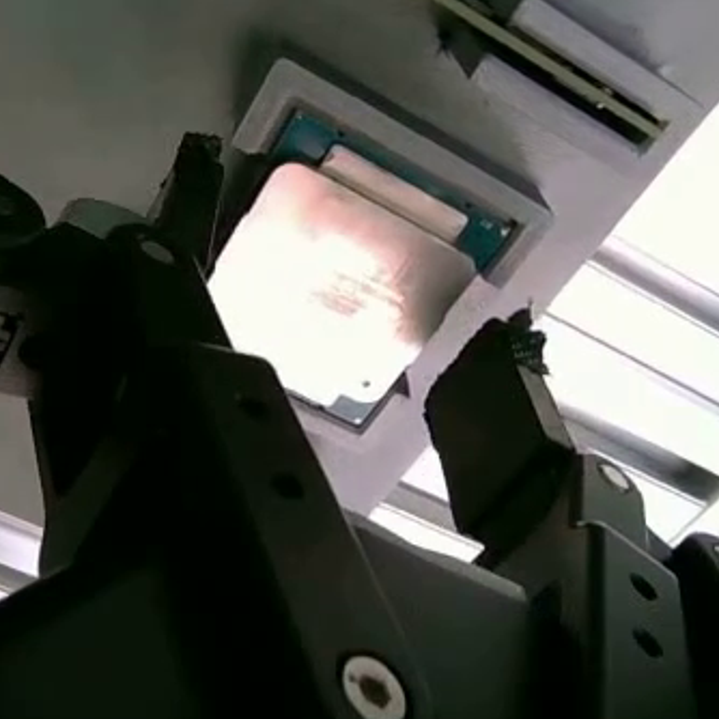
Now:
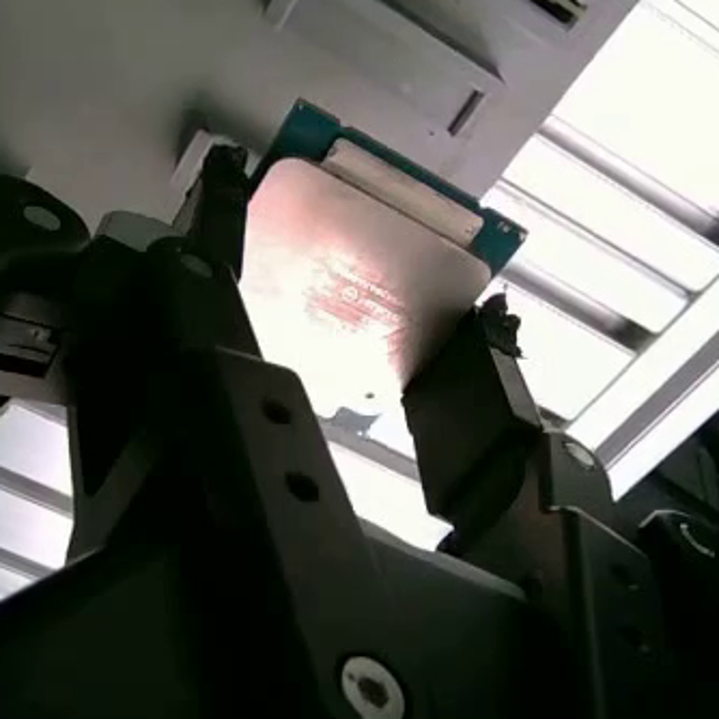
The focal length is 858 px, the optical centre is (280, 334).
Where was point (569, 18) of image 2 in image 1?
[643, 139]
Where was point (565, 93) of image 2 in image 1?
[626, 211]
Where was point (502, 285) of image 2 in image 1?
hidden
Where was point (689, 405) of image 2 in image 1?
out of view
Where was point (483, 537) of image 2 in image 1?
on the gripper
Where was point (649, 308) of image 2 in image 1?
out of view
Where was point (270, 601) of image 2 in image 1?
on the gripper
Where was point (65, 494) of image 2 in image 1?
hidden
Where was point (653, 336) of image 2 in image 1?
out of view
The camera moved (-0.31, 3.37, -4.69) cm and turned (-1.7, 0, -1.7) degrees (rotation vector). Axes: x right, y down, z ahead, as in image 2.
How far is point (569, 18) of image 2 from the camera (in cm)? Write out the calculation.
In image 1: (643, 139)
Lens distortion: small
With the camera's turn undone = (643, 139) rotated by (1.7, 0, 1.7) degrees = (652, 123)
Disparity in y = 123 - 18 = 105 px
Pixels from centre = 123 - 334 = -211 px
Depth = (focal length * move down - pixels from centre * move ahead) / disparity = (858 * 3.37 - (-211) * (-4.69)) / 105 = (2891.46 - 989.59) / 105 = 1901.87 / 105 = 18.1 cm
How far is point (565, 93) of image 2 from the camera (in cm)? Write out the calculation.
In image 1: (626, 211)
Lens distortion: small
With the camera's turn undone = (626, 211) rotated by (1.7, 0, 1.7) degrees = (631, 195)
Disparity in y = 195 - 93 = 102 px
Pixels from centre = 195 - 334 = -139 px
Depth = (focal length * move down - pixels from centre * move ahead) / disparity = (858 * 3.37 - (-139) * (-4.69)) / 102 = (2891.46 - 651.91) / 102 = 2239.55 / 102 = 22.0 cm
